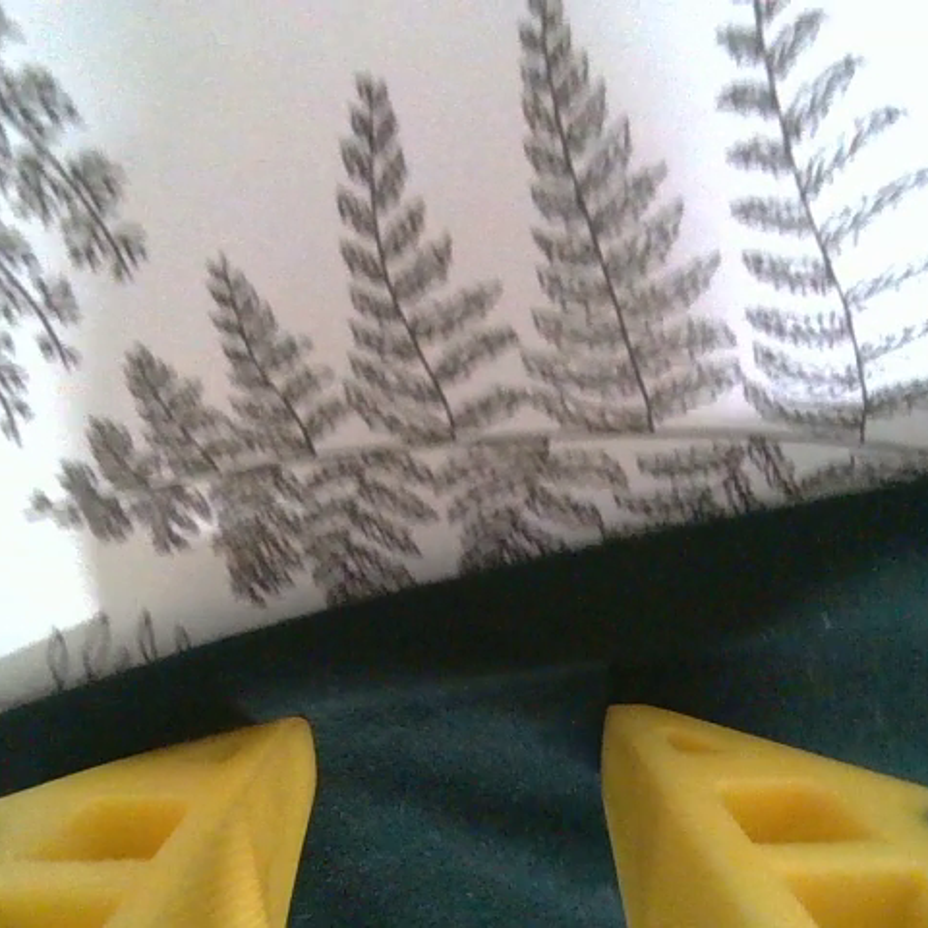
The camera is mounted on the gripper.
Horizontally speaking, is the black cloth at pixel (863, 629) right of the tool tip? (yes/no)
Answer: yes
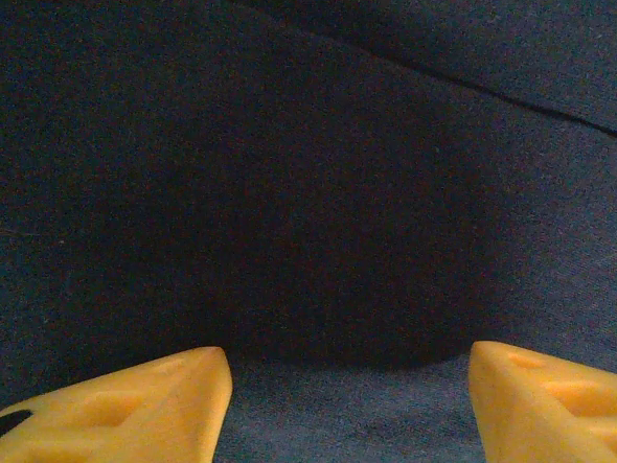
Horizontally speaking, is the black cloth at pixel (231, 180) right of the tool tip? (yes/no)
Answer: no
